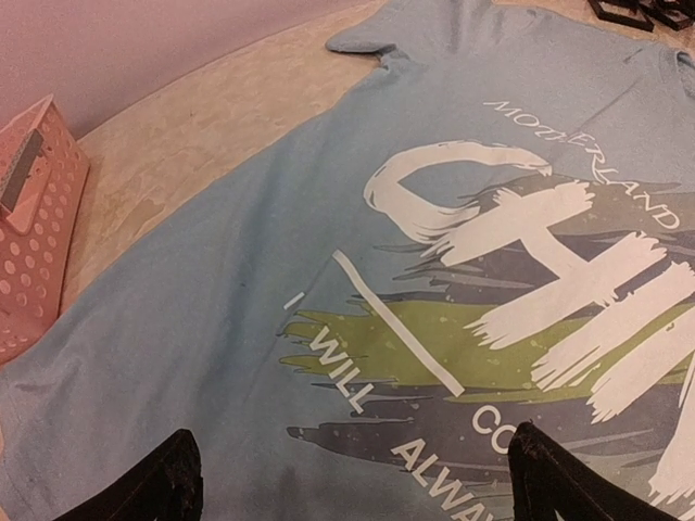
Q1. To tow the pink basket seen at 45,167 closer to the centre of the photo, which side of it should the rope be tied to, right or left?
A1. Right.

Q2. Fill the blank with left or right so the sentence is incorrect for the camera view: 'The gripper is not to the ___ of the clothing.'
A2. Left.

